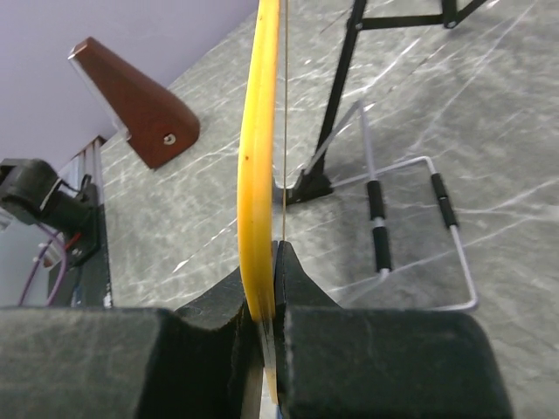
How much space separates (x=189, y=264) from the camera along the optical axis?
1.401ft

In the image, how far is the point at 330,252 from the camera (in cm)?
33.6

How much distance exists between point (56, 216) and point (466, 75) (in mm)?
623

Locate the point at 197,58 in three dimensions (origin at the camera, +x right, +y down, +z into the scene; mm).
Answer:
(-209, -354, 807)

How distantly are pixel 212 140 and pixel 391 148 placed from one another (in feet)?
0.999

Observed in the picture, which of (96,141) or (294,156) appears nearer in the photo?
(294,156)

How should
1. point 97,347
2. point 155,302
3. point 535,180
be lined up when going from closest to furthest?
point 97,347 < point 535,180 < point 155,302

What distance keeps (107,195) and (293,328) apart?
27.55 inches

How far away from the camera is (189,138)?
0.576 meters

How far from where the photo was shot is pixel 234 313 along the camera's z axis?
7.4 cm

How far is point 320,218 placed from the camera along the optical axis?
1.193 feet

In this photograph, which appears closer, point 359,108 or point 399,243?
point 399,243

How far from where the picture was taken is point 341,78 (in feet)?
1.118

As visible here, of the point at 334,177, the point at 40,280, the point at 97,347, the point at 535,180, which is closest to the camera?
the point at 97,347

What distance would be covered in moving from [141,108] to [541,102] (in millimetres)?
508

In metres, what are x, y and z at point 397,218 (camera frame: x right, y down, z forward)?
(0.104, 0.010, 0.319)

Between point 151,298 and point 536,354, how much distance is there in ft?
1.283

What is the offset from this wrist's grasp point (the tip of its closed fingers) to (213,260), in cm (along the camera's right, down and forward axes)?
(-8.1, 4.5, 26.0)

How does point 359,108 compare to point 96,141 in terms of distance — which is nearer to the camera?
point 359,108

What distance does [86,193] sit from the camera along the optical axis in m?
0.663

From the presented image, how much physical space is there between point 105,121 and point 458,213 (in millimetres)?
803

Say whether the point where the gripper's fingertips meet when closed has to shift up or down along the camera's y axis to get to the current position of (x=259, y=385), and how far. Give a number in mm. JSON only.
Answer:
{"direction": "down", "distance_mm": 33}

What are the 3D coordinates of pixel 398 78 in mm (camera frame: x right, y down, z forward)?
(138, -158, 420)

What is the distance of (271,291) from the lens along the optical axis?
0.257 ft

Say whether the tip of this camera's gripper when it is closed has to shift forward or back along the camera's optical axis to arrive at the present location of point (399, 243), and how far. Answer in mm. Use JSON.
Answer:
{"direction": "forward", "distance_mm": 157}

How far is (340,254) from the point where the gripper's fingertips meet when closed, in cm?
19.0

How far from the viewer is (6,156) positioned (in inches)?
30.15
